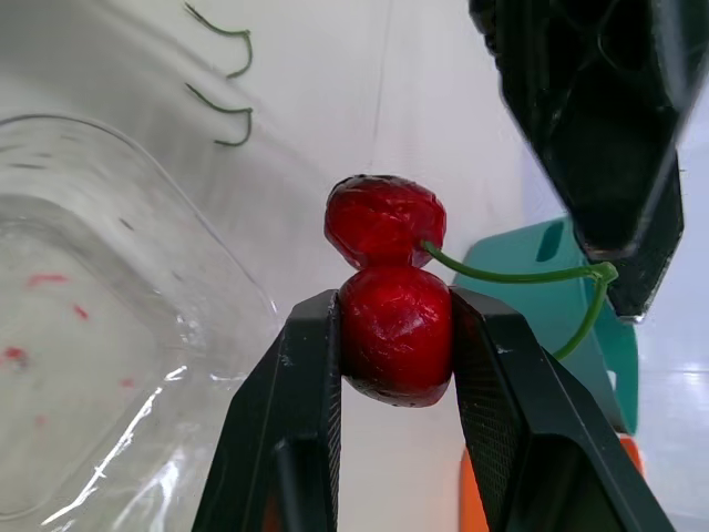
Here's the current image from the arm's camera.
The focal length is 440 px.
Is the spot at pixel 225,464 nearer than 0.025 m to the camera or not? Answer: No.
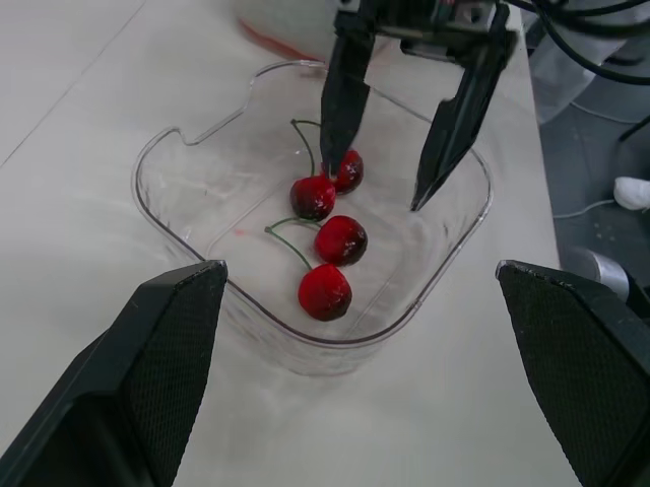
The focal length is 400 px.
Is the spot at pixel 175,397 nearer than 0.2 m to the camera or not? Answer: Yes.
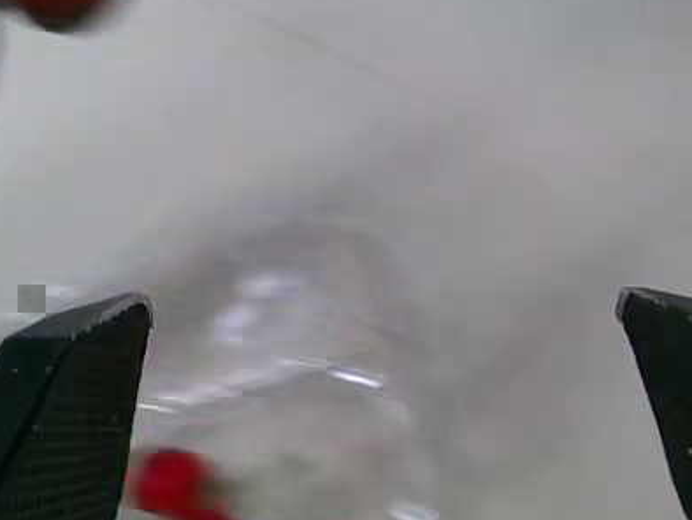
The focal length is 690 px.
Is the spot at pixel 336,44 nearer than 0.3 m to the camera or not? Answer: No.
